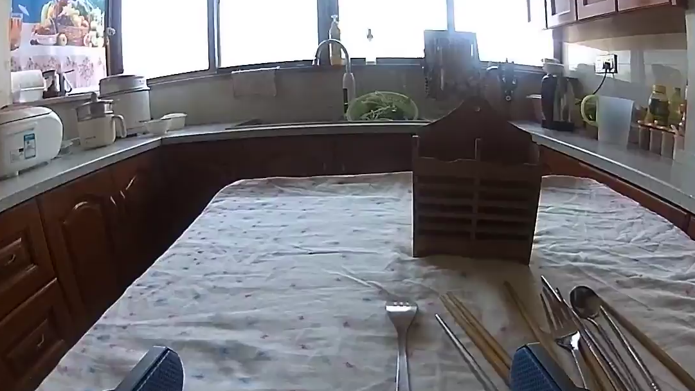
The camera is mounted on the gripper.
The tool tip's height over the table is 0.112 m.
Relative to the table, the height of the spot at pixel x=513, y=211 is 0.057 m.
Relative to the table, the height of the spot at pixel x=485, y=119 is 0.152 m.
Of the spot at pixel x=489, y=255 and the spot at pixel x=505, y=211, the spot at pixel x=505, y=211 is higher.
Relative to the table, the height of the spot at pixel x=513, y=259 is 0.000 m.
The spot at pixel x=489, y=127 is 0.143 m above the table.
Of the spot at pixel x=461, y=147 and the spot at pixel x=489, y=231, the spot at pixel x=489, y=231 is lower.
